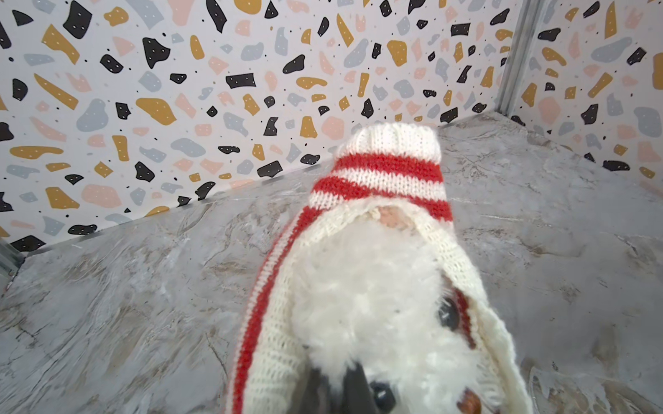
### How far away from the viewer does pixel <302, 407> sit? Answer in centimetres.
Depth: 6.9 cm.

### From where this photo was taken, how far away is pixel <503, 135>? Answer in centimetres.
Pixel <503, 135> sits about 67.3 cm away.

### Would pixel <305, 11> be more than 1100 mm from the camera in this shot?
Nope.

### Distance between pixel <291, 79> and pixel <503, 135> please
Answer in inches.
Around 20.1 in, point to point.

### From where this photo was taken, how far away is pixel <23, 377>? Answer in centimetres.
It's 38.3 cm away.

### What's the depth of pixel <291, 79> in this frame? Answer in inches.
Looks like 22.7 in.

